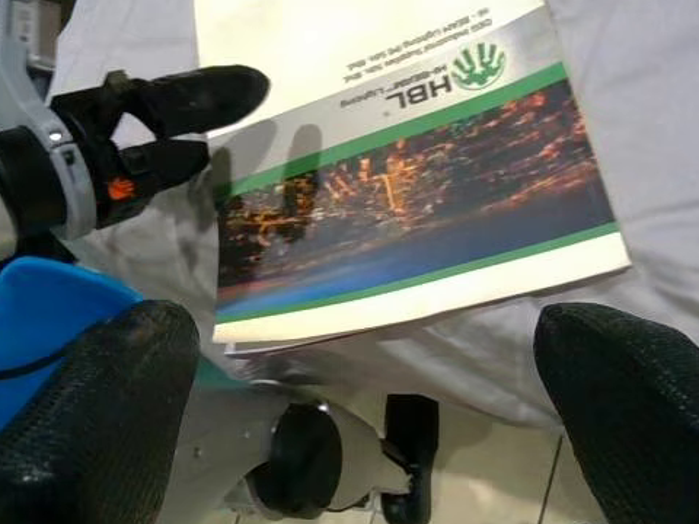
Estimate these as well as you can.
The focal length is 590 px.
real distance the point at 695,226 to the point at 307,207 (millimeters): 171
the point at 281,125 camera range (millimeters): 328
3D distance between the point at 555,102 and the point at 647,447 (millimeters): 217
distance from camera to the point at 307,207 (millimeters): 303
